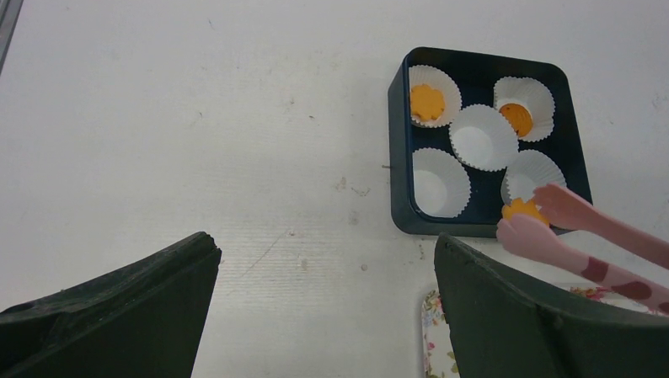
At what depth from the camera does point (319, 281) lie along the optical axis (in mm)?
341

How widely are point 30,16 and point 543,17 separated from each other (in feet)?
2.028

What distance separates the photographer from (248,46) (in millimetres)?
412

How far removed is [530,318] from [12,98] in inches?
18.40

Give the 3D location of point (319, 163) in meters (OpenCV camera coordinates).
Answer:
(-0.015, -0.026, 0.379)

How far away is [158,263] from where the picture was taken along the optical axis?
10.6 centimetres

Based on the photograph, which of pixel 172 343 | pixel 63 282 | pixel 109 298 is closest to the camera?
pixel 109 298

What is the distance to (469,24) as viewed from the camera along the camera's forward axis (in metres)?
0.471

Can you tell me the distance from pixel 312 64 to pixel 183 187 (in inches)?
7.70

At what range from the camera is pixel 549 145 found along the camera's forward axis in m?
0.409

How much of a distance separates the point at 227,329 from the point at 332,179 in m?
0.172

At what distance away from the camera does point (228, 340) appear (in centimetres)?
31.3

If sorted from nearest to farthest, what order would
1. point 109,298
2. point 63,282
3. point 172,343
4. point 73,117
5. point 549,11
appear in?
point 109,298 < point 172,343 < point 63,282 < point 73,117 < point 549,11

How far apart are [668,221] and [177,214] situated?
546mm

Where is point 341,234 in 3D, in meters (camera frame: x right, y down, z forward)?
(0.007, 0.045, 0.359)

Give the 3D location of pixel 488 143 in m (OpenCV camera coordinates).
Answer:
(0.172, -0.051, 0.408)

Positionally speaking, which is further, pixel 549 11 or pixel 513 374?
pixel 549 11

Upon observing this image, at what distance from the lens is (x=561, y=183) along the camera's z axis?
1.259 ft

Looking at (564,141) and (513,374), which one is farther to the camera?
(564,141)

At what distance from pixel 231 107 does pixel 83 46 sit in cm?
16.8

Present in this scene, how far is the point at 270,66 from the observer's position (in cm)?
40.7

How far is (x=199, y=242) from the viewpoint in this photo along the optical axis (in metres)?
0.130

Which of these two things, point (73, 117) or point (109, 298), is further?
point (73, 117)
